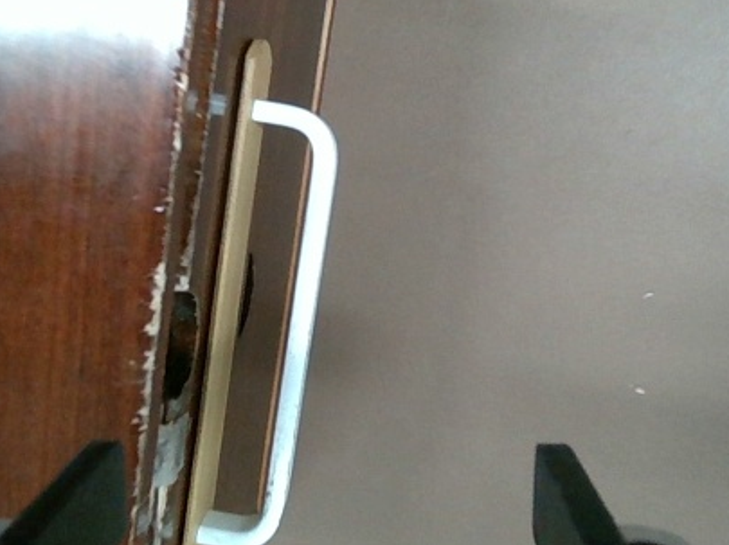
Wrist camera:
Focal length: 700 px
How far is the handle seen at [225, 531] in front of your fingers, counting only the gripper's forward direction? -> 0.09 m
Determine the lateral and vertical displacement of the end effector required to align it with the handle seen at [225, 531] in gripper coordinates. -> left 0.04 m, then down 0.06 m
